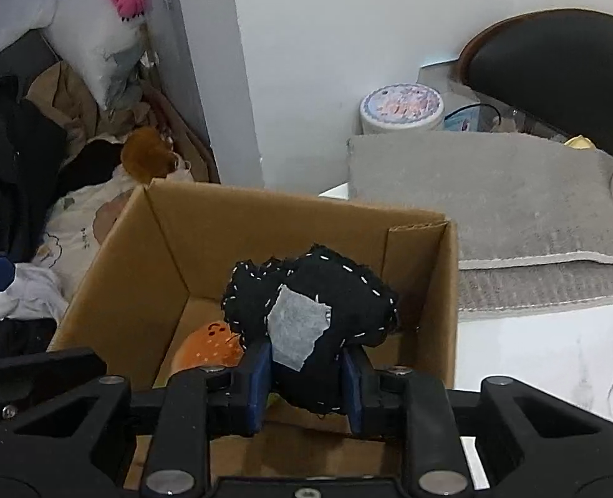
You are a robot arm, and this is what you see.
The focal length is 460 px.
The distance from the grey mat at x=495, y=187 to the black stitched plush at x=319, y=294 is 242 mm.
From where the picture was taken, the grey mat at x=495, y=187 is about 331 mm away.
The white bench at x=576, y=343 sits 257 mm from the camera.
